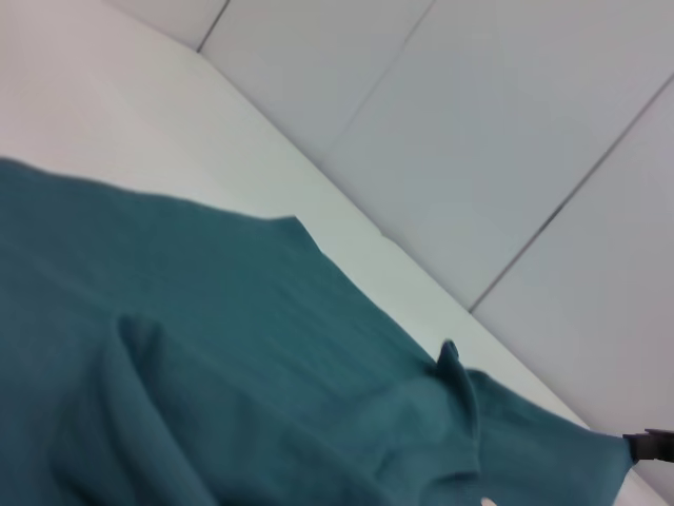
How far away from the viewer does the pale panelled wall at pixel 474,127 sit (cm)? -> Somewhere near 103.3 cm.
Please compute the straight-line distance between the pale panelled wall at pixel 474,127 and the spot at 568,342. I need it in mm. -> Around 364 mm.
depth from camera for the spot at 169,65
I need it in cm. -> About 106.2 cm from the camera.
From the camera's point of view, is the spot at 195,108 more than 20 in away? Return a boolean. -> True
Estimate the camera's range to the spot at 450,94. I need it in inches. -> 41.7 in from the camera.
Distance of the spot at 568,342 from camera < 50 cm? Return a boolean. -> False
